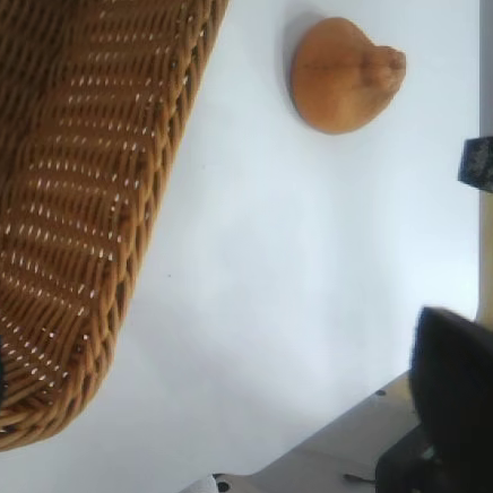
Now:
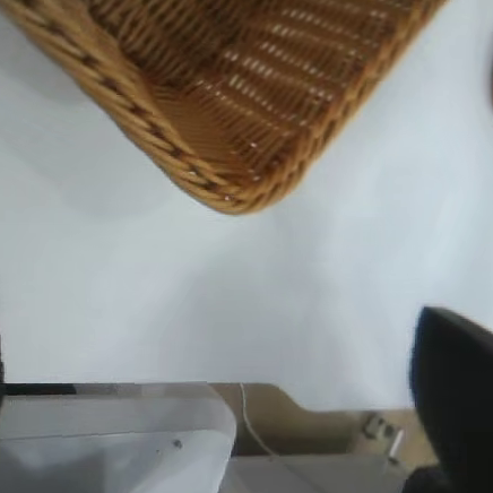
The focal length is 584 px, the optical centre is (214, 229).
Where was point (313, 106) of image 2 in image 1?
[97, 271]
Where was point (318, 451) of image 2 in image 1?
hidden
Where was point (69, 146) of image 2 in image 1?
out of view
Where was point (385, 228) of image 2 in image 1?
[252, 280]
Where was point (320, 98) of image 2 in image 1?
[102, 259]
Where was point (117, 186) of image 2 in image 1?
out of view
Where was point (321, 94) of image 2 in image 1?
[101, 254]
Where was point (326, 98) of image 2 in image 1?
[107, 258]
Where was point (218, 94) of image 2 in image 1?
[4, 276]
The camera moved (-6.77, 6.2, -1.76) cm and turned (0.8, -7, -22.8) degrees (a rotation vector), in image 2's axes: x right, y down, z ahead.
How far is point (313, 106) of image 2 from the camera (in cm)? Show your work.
Match in image 1: (97, 271)
Lens distortion: small
Corrected for the turn = (97, 271) rotated by (-0.8, 7, 22.8) degrees = (159, 244)
Shift in x = 159 − 313 = -154 px
Pixels from centre = 159 − 214 = -55 px
Depth = (focal length × move right − pixels from centre × move ahead) ÷ shift = (584 × (-6.77) − (-55) × (-1.76)) ÷ (-154) = (-3953.68 − 96.8) ÷ (-154) = -4050.48 ÷ (-154) = 26.3 cm
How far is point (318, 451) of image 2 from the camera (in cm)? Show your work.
Match in image 1: hidden, so can't triangulate
Estimated depth ≈ 177.2 cm
